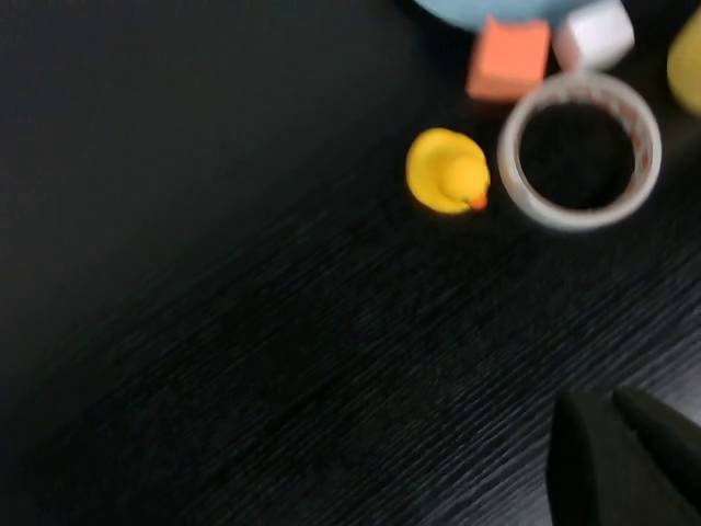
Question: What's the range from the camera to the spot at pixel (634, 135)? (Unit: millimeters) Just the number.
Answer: 405

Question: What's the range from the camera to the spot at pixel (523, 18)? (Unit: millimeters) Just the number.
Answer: 424

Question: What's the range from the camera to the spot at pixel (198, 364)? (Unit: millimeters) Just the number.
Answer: 388

